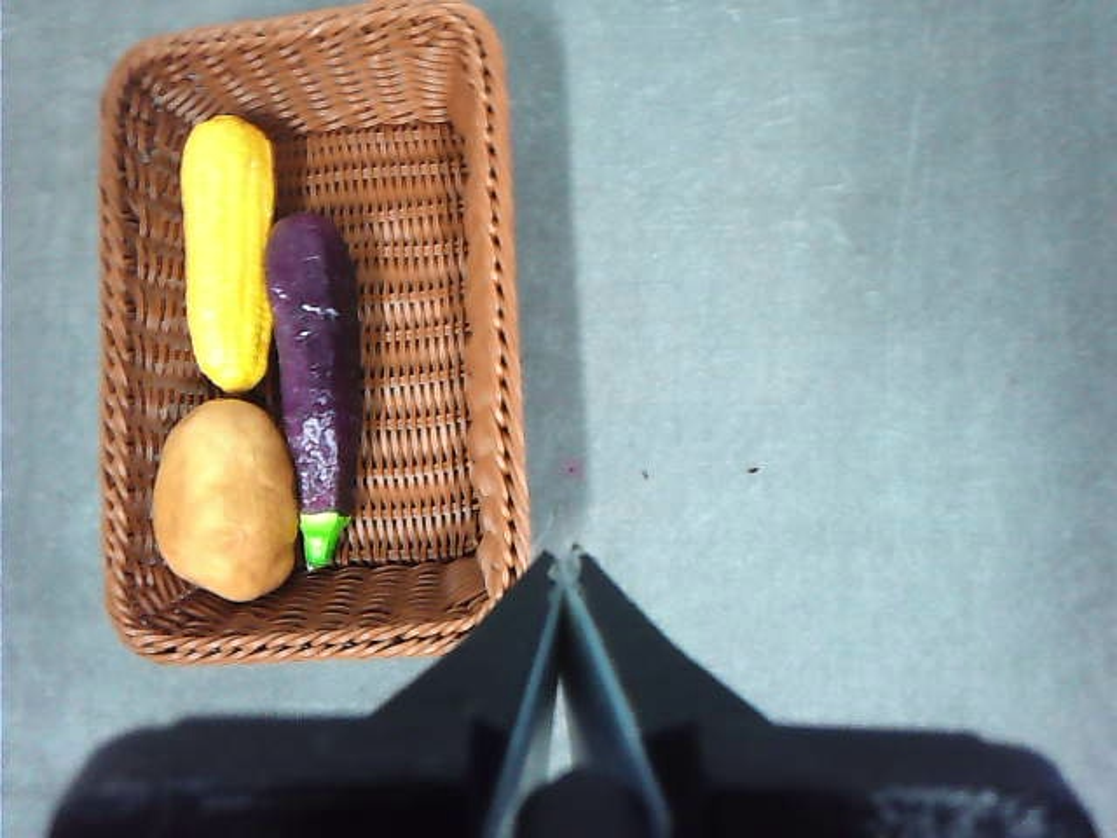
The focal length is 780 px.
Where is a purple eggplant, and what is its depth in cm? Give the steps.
Location: (316, 377)
Opposite edges: (303, 213), (340, 535)
Size in pixels = √((340 − 303)² + (535 − 213)²) = 324 px
Real size ≈ 15.4 cm
Depth = focal length × real size ÷ size in pixels = 780 × 15.4 ÷ 324 = 37.1 cm
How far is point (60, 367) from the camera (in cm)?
43.3
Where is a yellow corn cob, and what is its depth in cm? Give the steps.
Location: (229, 247)
Opposite edges: (227, 116), (227, 391)
Size in pixels = 391 − 116 = 275 px
Real size ≈ 13.1 cm
Depth = focal length × real size ÷ size in pixels = 780 × 13.1 ÷ 275 = 37.2 cm
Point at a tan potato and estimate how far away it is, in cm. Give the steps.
Location: (226, 500)
Opposite edges: (225, 398), (225, 597)
Size in pixels = 597 − 398 = 199 px
Real size ≈ 9.0 cm
Depth = focal length × real size ÷ size in pixels = 780 × 9.0 ÷ 199 = 35.3 cm
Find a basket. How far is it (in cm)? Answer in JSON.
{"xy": [421, 212], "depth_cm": 41.0}
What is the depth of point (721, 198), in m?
0.405
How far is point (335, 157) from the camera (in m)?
0.414
